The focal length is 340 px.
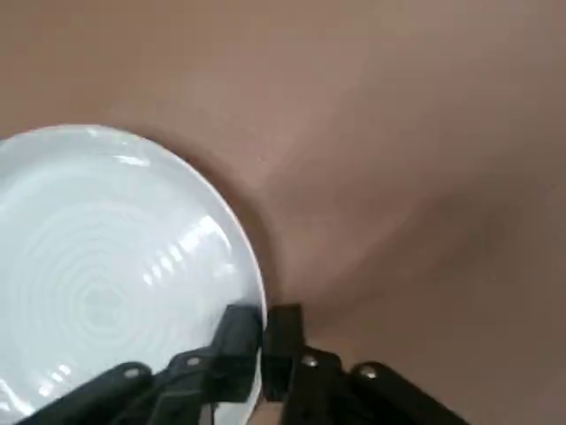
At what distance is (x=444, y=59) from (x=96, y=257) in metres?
0.189

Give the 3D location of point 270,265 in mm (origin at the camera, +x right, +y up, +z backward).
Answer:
(-8, -24, -166)

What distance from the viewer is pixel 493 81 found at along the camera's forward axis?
0.482ft

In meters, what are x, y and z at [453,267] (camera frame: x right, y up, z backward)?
(0.076, -0.023, -0.155)

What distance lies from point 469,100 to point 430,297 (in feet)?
0.295

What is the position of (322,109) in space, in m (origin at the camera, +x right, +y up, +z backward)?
(0.017, 0.049, -0.157)

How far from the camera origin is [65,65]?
17.3 centimetres

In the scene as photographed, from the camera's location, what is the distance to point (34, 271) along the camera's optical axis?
178mm

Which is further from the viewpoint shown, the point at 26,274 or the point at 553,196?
the point at 26,274

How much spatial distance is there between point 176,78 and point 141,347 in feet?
0.446

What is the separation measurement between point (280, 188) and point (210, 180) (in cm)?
3.5

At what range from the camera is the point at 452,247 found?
6.07 inches

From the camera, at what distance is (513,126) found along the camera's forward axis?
0.147 metres

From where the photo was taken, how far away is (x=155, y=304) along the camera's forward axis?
0.170 metres

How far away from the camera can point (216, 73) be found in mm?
163

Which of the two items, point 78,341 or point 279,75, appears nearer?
point 279,75

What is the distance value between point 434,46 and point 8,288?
24.4 centimetres

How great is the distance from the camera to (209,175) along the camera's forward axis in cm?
16.7

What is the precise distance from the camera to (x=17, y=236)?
17.6cm

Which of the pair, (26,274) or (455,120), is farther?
(26,274)

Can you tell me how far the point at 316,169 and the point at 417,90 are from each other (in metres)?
0.057
